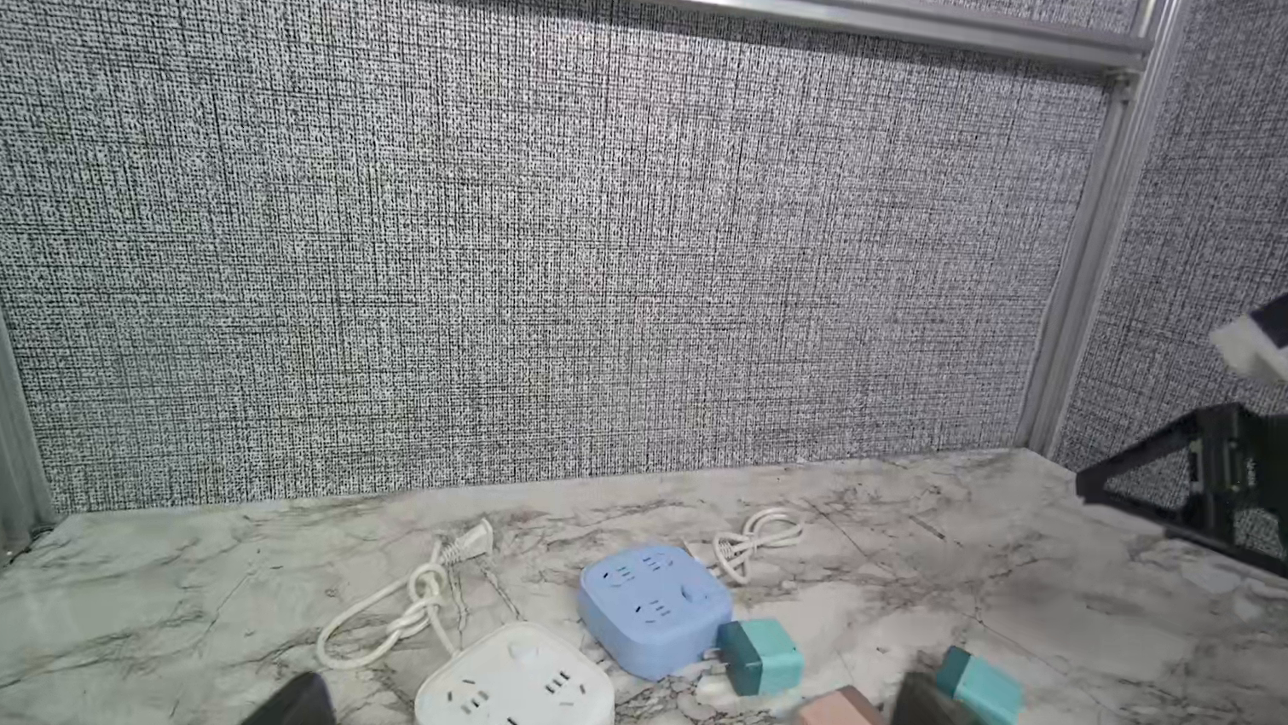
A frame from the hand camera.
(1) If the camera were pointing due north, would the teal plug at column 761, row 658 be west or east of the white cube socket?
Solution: East
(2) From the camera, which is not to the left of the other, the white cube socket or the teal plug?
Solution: The teal plug
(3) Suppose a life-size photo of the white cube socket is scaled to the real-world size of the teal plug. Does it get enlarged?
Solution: No
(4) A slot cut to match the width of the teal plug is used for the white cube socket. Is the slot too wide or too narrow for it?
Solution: Too narrow
